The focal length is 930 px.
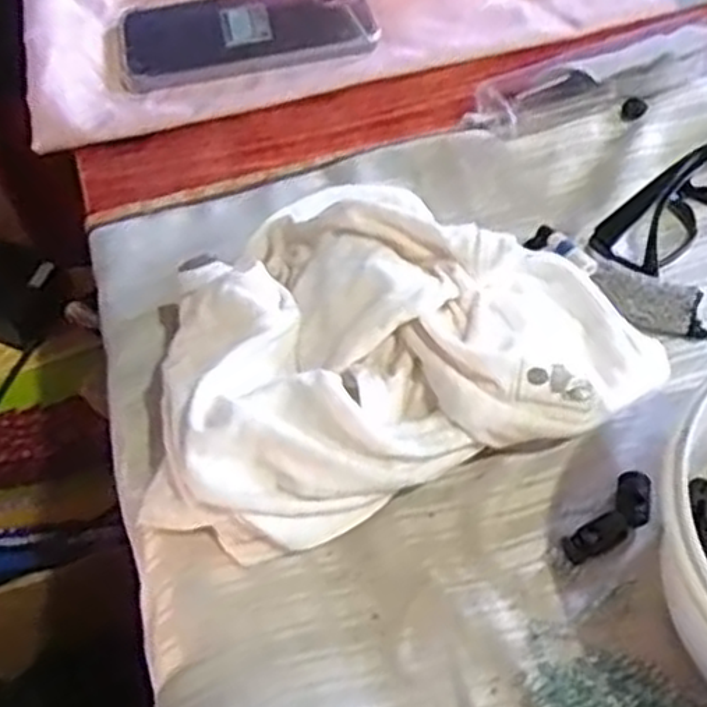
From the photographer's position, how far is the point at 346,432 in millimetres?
383

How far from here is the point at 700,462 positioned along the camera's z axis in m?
0.398

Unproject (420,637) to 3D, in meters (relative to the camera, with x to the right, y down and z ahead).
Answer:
(0.027, 0.116, 0.374)

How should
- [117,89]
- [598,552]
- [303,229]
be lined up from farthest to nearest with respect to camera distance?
[117,89] → [303,229] → [598,552]

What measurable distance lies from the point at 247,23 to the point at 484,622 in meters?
0.442

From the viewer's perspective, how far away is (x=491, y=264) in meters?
0.421

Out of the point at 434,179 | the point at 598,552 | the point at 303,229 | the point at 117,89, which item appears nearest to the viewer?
the point at 598,552

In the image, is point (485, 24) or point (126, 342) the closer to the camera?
point (126, 342)

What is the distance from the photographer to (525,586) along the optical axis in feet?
1.262

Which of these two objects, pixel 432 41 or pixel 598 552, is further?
pixel 432 41

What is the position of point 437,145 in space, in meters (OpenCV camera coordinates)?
(0.049, -0.120, 0.542)

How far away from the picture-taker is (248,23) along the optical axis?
636mm

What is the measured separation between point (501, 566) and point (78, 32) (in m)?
0.456

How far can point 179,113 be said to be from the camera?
1.909 ft

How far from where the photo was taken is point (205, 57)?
0.608m

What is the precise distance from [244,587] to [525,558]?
0.389 ft

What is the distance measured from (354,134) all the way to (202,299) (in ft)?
0.610

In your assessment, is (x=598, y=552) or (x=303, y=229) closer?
(x=598, y=552)

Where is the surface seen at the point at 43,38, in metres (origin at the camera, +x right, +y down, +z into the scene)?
(-0.203, -0.206, 0.616)

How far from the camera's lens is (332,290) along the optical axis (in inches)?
16.57

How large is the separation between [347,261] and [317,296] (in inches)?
0.84

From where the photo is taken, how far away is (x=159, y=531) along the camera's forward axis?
40.0 cm

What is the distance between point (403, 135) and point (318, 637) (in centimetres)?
31.2
